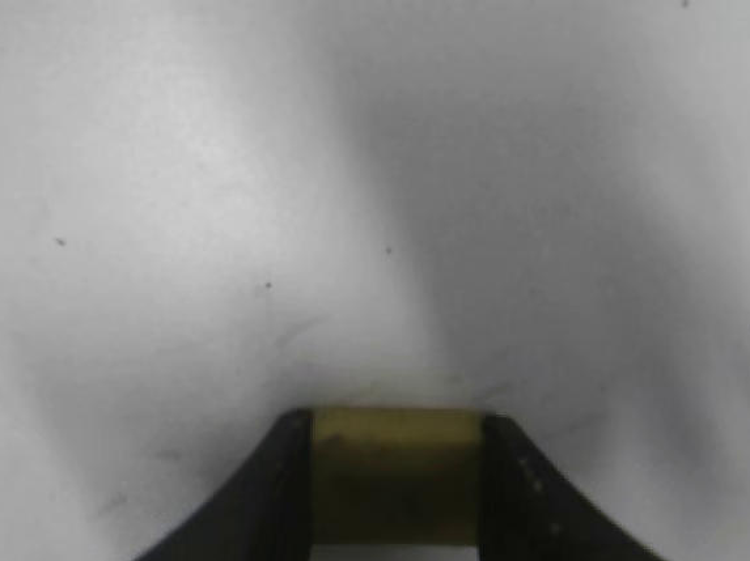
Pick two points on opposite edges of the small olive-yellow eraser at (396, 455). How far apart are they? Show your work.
Physical size: about 2.4 cm
Endpoints: (395, 544), (397, 408)
Apparent size = sqrt((397 - 395)^2 + (544 - 408)^2) = 136 px
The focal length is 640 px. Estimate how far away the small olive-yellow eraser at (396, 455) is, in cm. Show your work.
Depth = focal length * physical size / apparent size = 640 * 2.4 / 136 = 11.3 cm
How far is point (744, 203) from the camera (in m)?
0.12
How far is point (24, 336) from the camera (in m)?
0.12
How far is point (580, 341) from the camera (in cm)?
12.2
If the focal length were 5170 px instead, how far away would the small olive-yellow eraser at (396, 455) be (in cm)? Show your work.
Depth = focal length * physical size / apparent size = 5170 * 2.4 / 136 = 91.2 cm
